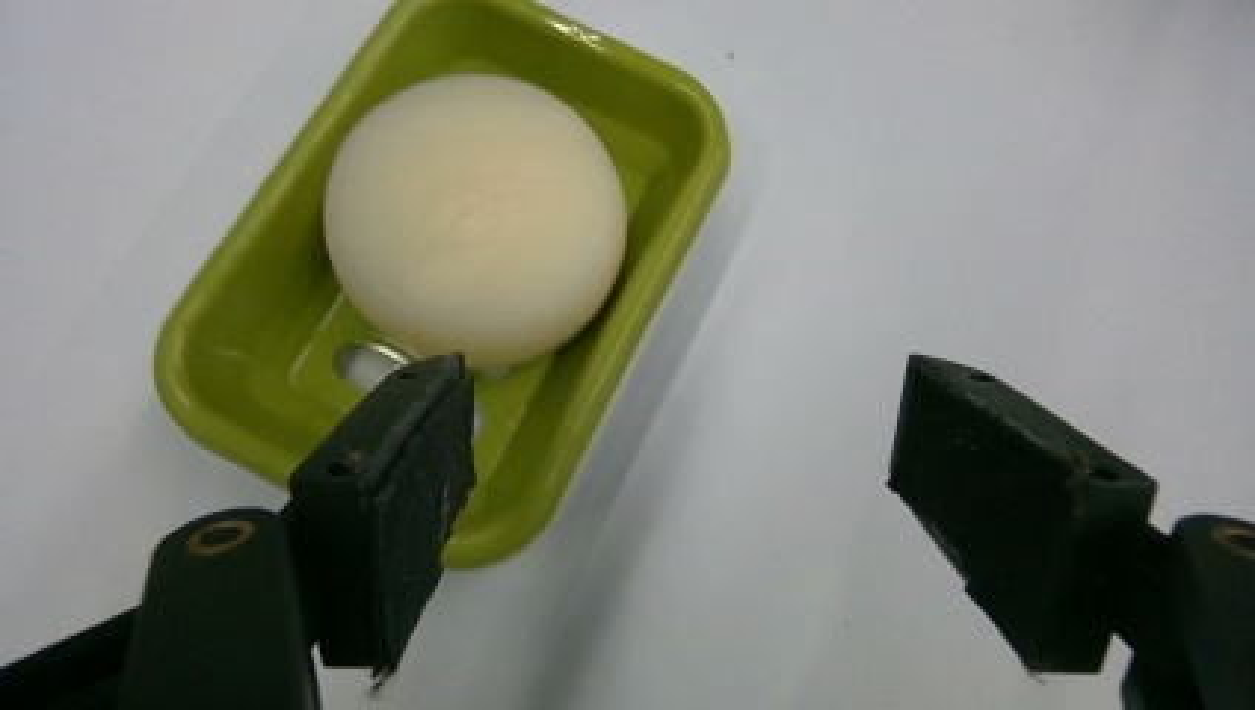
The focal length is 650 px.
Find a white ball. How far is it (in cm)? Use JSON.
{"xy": [478, 214], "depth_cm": 13.6}
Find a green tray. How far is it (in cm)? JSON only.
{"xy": [264, 323], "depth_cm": 15.5}
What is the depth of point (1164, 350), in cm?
19.1
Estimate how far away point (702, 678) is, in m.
0.161
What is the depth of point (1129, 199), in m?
0.203
